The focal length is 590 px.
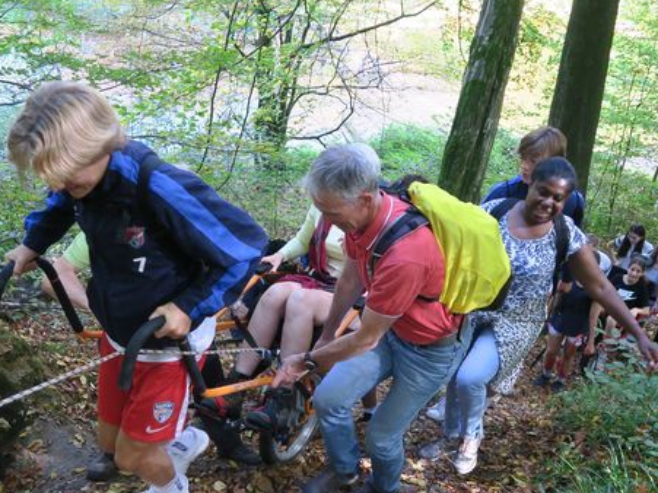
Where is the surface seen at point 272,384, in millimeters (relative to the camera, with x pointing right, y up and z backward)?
(-312, -760, -3239)

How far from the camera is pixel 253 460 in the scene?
3.78 m

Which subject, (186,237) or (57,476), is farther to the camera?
(57,476)

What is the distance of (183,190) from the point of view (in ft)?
7.90

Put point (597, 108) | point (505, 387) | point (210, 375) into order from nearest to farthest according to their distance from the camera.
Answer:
1. point (210, 375)
2. point (505, 387)
3. point (597, 108)

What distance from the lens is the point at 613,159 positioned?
46.0ft

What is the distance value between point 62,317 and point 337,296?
4.60m

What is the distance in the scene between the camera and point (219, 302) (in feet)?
8.32

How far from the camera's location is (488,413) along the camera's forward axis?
17.3 feet

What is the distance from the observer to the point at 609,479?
3296 millimetres

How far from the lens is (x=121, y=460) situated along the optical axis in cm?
289

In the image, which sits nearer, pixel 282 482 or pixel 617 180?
pixel 282 482

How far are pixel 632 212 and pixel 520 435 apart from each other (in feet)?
37.2

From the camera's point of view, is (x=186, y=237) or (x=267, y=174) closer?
(x=186, y=237)

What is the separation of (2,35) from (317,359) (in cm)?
558

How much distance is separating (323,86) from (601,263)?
5.48 meters

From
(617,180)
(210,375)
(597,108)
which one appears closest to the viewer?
(210,375)

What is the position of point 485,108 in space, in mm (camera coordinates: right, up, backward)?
(1478, 1300, -5624)

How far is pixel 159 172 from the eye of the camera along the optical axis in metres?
2.39

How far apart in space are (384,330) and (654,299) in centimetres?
754

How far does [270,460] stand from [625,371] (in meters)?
3.29

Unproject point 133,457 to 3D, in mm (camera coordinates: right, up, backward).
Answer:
(-949, -1026, -2863)

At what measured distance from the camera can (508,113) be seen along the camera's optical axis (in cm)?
1460
